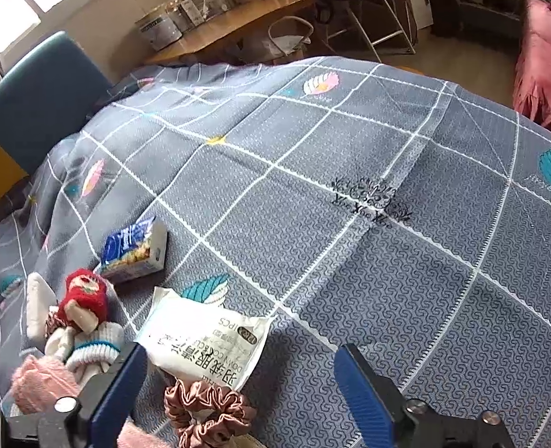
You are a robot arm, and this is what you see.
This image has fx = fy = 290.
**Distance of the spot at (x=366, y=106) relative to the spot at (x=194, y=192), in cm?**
approx. 22.4 cm

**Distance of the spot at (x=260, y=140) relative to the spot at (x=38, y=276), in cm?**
approx. 31.7 cm

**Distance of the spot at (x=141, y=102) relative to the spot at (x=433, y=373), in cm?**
approx. 66.9 cm

